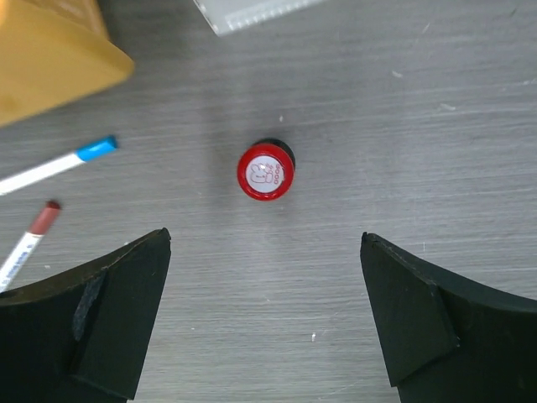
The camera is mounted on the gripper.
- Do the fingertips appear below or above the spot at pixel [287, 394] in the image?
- above
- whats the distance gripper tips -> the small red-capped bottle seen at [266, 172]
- 2.3 in
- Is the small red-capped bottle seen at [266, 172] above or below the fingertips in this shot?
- above
